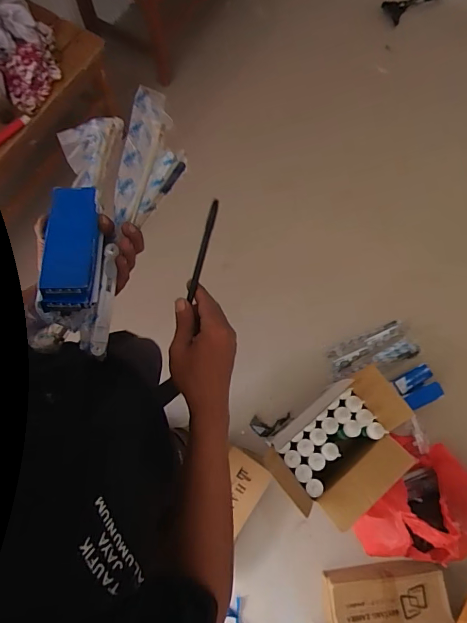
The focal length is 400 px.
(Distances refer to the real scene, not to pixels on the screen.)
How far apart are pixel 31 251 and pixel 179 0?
954mm

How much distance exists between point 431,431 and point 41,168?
1.645m

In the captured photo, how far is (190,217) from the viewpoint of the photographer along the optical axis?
6.404 feet

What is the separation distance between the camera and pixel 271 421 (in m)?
1.407

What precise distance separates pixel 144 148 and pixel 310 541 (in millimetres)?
1374

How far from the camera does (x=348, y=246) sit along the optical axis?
5.353ft

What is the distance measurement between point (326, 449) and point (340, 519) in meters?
0.188

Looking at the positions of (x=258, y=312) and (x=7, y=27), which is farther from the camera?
(x=258, y=312)

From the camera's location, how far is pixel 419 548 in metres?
1.172

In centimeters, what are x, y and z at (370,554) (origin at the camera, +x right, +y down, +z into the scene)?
(43.0, 76.2, 124.6)

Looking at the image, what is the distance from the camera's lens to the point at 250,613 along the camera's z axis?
1.308 m

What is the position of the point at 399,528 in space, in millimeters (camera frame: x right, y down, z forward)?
(484, 631, 1157)

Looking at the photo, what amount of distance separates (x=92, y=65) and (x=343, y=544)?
1.771 m

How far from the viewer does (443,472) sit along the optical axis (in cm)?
128.3

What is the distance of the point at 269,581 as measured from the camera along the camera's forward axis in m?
1.343

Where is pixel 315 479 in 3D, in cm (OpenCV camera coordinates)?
(23.7, 48.9, 115.5)

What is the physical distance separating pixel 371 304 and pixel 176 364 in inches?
49.73

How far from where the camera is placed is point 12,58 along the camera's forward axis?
3.841ft

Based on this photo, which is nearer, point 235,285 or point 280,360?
point 280,360

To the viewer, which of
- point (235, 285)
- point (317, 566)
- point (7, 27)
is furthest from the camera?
point (235, 285)

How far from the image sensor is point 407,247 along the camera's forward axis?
4.983 ft

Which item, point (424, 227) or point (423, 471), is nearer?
point (423, 471)

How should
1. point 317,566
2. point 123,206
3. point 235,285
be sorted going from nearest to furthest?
point 123,206 → point 317,566 → point 235,285
